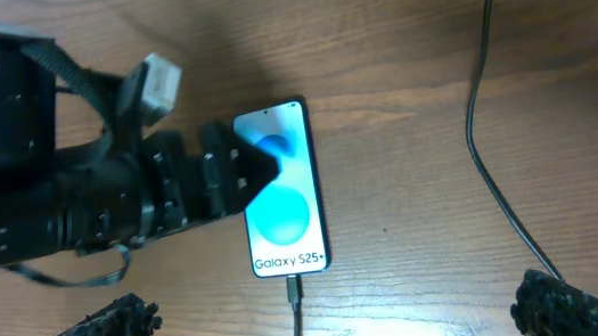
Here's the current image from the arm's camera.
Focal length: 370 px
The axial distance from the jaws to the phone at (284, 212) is 22.4 centimeters.
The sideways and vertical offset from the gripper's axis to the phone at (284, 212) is 3.2 centimeters to the left and 9.4 centimeters down.
